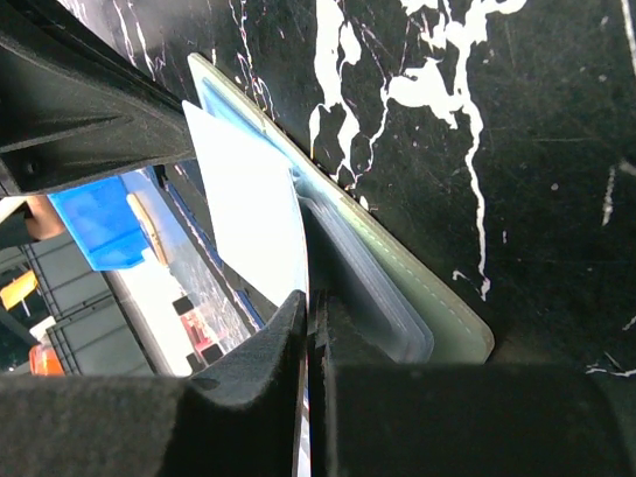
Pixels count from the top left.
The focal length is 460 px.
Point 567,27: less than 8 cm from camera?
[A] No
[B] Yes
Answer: [B]
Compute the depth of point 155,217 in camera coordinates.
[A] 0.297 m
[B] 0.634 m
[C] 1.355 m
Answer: [B]
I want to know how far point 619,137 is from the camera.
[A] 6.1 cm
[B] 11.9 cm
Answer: [A]
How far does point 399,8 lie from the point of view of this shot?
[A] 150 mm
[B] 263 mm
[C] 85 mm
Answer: [C]
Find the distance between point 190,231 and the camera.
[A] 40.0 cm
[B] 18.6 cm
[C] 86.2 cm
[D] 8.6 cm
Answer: [A]
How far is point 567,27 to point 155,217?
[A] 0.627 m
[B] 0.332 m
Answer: [A]
